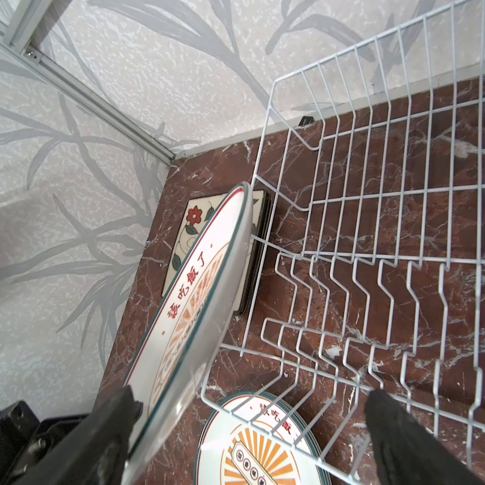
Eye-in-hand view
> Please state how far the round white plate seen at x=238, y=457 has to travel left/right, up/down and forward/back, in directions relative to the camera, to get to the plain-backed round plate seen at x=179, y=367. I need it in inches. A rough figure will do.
Left 1 inch, then up 9 inches, then back 11 inches
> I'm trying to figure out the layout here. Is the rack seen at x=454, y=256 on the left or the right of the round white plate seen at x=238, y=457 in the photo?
Right
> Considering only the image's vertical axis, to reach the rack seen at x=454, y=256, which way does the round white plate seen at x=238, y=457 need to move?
Up
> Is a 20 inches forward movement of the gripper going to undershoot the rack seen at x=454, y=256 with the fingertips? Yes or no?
No
